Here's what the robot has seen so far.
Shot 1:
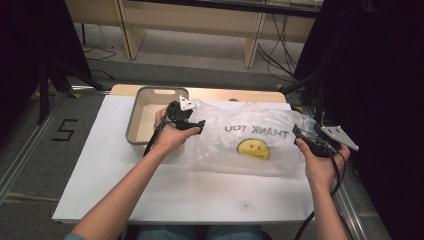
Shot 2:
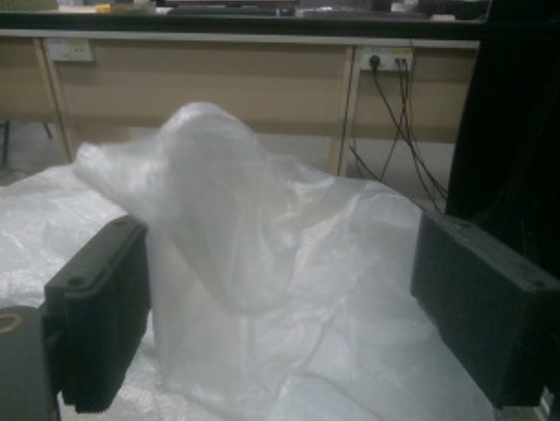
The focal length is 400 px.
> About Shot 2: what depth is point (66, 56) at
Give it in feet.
about 4.9 feet
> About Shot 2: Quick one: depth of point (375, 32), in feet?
about 3.4 feet
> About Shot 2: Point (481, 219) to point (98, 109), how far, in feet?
about 4.9 feet
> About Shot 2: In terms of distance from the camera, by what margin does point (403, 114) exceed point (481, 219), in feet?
about 0.9 feet
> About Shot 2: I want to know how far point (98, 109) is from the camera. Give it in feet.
about 5.3 feet
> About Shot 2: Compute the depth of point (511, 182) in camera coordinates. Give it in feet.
about 3.8 feet
